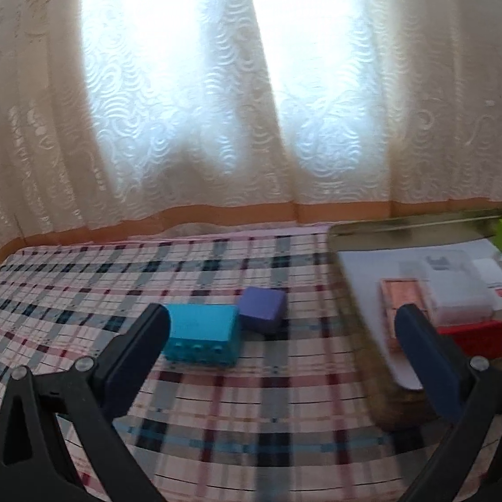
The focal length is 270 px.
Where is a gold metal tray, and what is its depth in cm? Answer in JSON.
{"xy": [394, 406], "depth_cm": 11.2}
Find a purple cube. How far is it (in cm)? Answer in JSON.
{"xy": [260, 306], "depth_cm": 22.0}
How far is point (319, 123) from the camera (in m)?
0.321
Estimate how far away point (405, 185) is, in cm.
37.0
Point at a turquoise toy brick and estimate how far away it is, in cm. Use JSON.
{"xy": [204, 335], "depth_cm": 17.9}
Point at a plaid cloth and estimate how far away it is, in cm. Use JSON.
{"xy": [278, 426], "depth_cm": 13.9}
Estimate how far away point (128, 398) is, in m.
0.062
